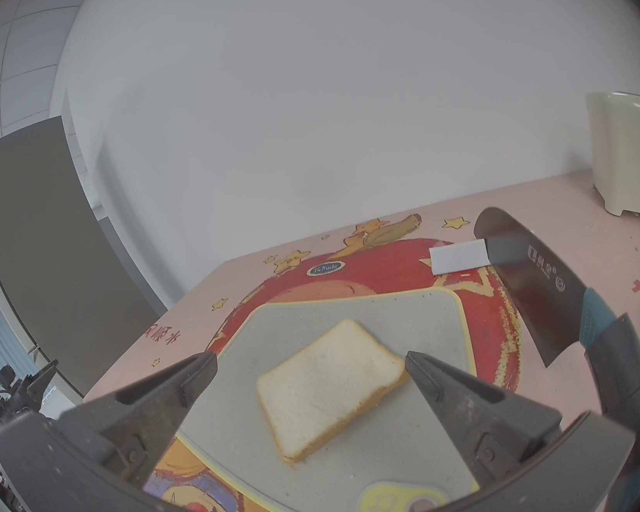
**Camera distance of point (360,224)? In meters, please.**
0.373

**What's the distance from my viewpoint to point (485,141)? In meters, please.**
0.247

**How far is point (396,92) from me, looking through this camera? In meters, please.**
0.260

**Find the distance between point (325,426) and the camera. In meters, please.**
0.102

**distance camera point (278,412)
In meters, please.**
0.120

